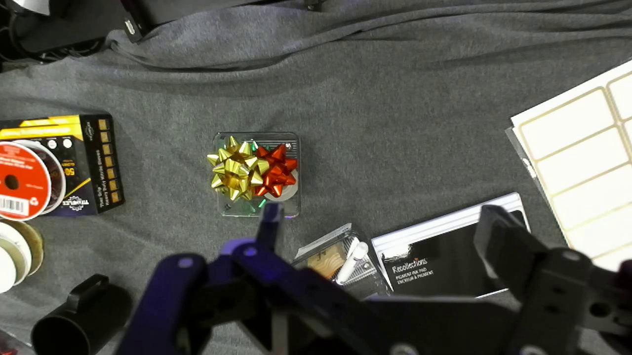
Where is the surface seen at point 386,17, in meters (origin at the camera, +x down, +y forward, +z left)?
(-0.198, 0.441, -0.086)

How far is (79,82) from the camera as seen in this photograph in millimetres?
506

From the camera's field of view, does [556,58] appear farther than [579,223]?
No

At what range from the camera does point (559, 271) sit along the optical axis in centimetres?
10.2

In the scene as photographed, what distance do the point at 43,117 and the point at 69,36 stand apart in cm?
12.4

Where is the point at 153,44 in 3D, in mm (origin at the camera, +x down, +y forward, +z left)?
(-175, 469, 211)

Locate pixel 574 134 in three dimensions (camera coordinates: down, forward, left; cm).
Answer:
(-5.7, 45.2, -32.2)

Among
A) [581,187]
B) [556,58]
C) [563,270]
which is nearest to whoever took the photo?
[563,270]

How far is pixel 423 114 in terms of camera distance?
0.47 meters

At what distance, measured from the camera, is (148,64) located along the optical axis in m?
0.48

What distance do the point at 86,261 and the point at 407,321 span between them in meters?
0.61

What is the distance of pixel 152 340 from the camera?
79mm

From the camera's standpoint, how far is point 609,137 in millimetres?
449

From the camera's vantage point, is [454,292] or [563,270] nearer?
[563,270]

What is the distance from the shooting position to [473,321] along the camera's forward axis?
8.9 centimetres

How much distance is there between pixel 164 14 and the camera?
467 millimetres

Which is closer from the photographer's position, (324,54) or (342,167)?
(324,54)

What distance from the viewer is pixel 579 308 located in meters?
0.09

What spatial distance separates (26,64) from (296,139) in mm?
407

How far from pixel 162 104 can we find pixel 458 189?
1.368ft

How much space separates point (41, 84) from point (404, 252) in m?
0.56

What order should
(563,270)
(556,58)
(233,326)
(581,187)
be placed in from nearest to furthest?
(563,270), (556,58), (581,187), (233,326)

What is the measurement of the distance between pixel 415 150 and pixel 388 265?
0.523ft
